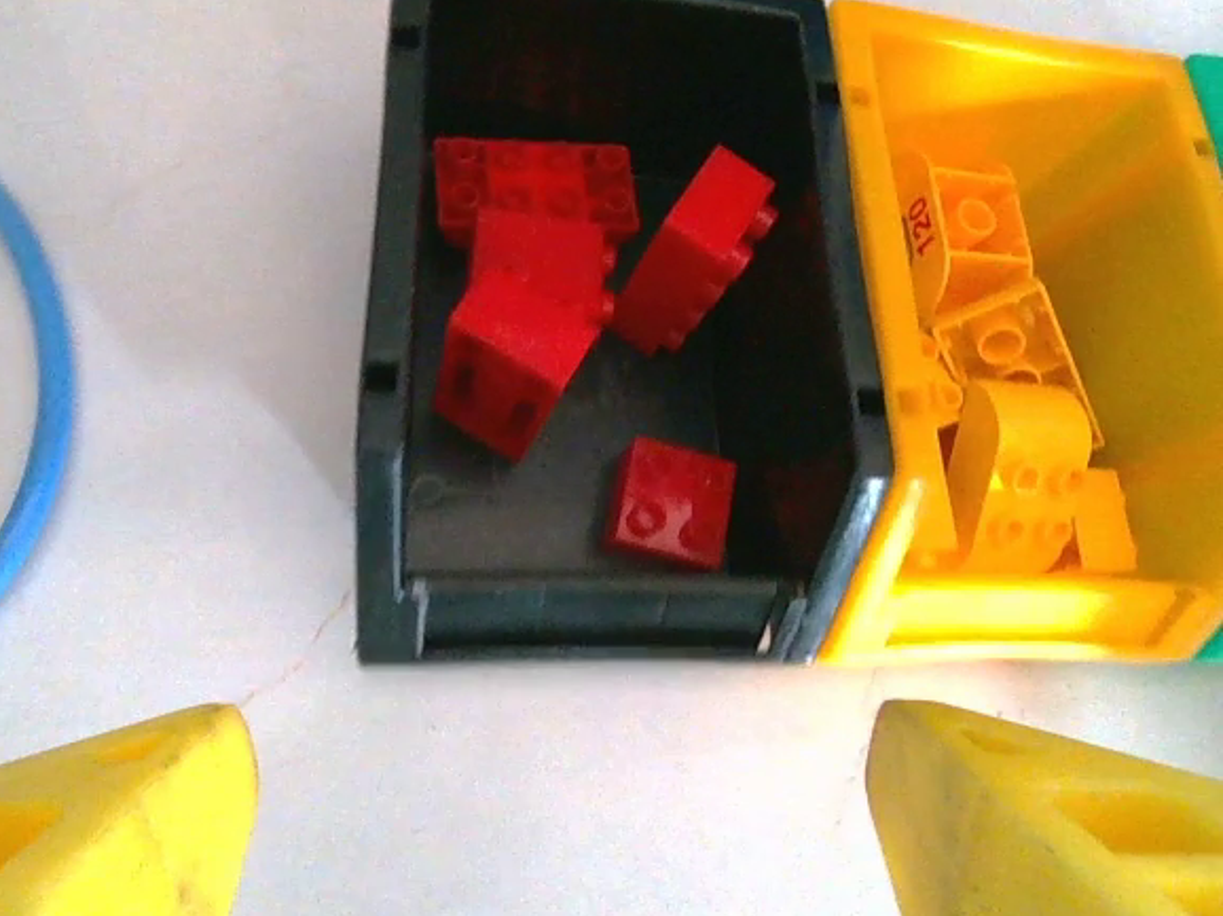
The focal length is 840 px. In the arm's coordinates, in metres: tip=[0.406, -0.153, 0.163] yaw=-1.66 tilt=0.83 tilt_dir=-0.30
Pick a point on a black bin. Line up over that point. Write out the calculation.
Black bin: pixel (388, 335)
Going straight down, the gripper lands at: (445, 747)
Error right in the image ≈ -0.022 m
Error up in the image ≈ 0.081 m
Image right, in the arm's axes = (cos(yaw), sin(yaw)) = (cos(-1.66), sin(-1.66)) = (-0.089, -0.996)
Image up, in the arm's axes = (-sin(yaw), cos(yaw)) = (0.996, -0.089)
Move = error right · image right + error up · image up = -0.022 · (-0.089, -0.996) + 0.081 · (0.996, -0.089) = (0.083, 0.015) m
New position = tip + move = (0.406, -0.153) + (0.083, 0.015) = (0.489, -0.138) m
Length of the move = √(0.083² + 0.015²) = 0.084 m
Lined up already (within 0.02 m)? 0.084 ≥ 0.02, so no
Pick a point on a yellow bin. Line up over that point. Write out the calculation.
Yellow bin: pixel (1139, 166)
Going straight down, the gripper lands at: (445, 747)
Error right in the image ≈ 0.204 m
Error up in the image ≈ 0.166 m
Image right, in the arm's axes = (cos(yaw), sin(yaw)) = (cos(-1.66), sin(-1.66)) = (-0.089, -0.996)
Image up, in the arm's axes = (-sin(yaw), cos(yaw)) = (0.996, -0.089)
Move = error right · image right + error up · image up = 0.204 · (-0.089, -0.996) + 0.166 · (0.996, -0.089) = (0.147, -0.218) m
New position = tip + move = (0.406, -0.153) + (0.147, -0.218) = (0.553, -0.371) m
Length of the move = √(0.147² + (-0.218)²) = 0.263 m
Lined up already (within 0.02 m)? 0.263 ≥ 0.02, so no
